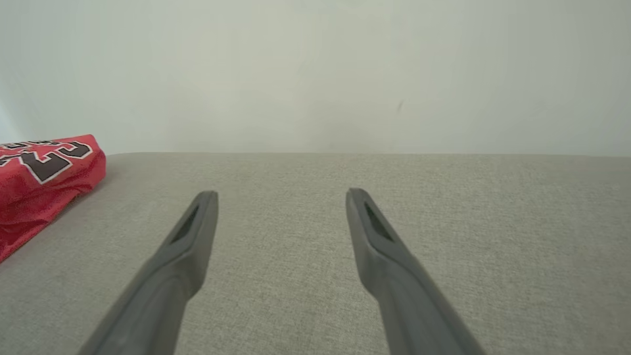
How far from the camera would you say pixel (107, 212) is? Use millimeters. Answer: roughly 331 millimeters
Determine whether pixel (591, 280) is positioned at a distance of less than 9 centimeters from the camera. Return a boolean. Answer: false
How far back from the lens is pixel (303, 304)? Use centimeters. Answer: roughly 19.1 centimeters
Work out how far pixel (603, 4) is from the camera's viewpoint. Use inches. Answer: roughly 15.3 inches
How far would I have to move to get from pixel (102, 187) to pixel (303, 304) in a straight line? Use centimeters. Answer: roughly 35.0 centimeters
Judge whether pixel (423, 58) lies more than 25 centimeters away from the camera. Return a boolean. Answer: true
